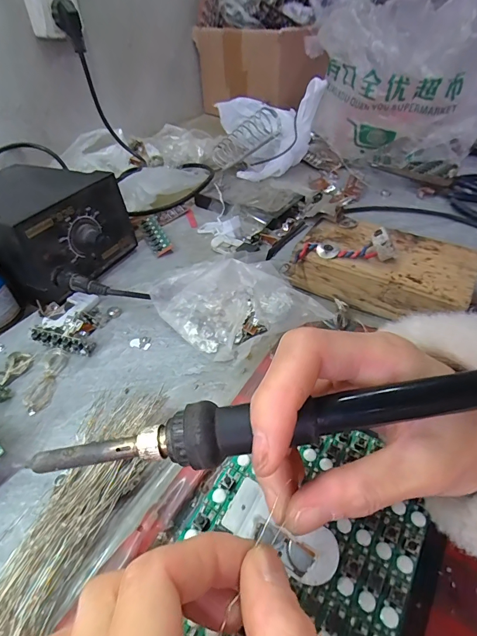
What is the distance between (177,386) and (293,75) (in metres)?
0.582

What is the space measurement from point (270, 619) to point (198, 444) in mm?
51

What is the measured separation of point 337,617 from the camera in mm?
151

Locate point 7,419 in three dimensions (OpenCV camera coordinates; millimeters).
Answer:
(-159, 70, 254)

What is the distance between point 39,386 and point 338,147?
47.0cm

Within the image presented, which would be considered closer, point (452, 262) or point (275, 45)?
point (452, 262)

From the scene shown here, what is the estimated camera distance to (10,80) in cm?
45.9

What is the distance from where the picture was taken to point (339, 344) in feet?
0.420

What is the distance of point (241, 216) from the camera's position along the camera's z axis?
0.432 meters

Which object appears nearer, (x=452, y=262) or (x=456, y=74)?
(x=452, y=262)

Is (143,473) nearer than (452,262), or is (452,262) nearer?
(143,473)

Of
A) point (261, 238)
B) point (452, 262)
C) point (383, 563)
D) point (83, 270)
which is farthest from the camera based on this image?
point (261, 238)

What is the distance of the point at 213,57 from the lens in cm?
65.6

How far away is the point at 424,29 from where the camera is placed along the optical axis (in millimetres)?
390

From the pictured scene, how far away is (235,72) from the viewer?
25.78 inches

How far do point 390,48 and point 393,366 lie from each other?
0.430 meters

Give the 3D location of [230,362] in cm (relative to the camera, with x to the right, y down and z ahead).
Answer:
(-0.6, 3.4, 28.3)

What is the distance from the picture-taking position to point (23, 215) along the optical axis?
0.284m

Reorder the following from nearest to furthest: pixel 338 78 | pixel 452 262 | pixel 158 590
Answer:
pixel 158 590 → pixel 452 262 → pixel 338 78

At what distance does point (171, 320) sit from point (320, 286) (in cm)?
13.4

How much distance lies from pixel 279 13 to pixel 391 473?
68.8cm

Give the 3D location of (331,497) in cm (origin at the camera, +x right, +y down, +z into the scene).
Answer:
(3.1, 6.0, 12.3)

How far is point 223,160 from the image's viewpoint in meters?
0.442
